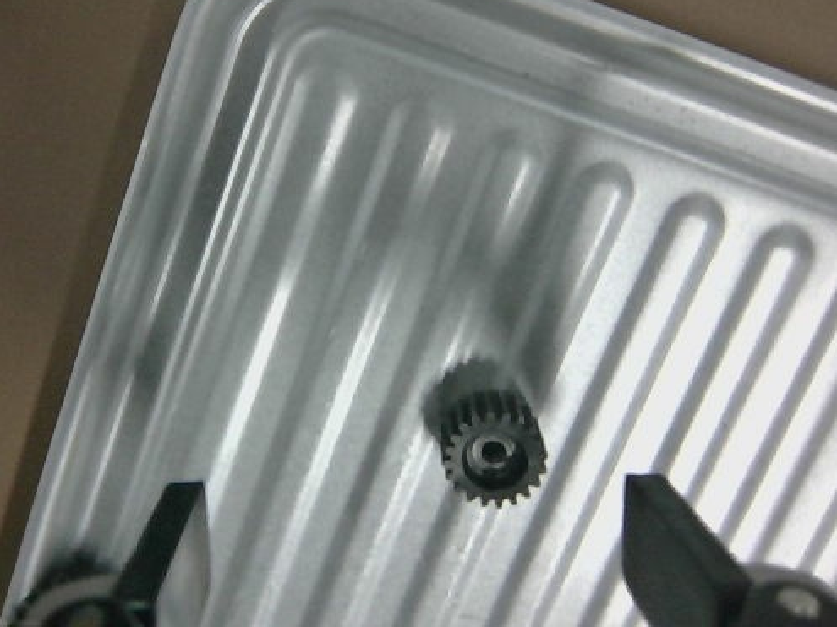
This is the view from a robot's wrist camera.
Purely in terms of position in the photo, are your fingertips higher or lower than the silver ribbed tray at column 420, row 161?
Lower.

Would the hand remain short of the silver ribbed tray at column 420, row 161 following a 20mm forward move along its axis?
No.

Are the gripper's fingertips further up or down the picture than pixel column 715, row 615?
Up.

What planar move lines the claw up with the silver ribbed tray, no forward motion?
Right by 2mm, up by 69mm.

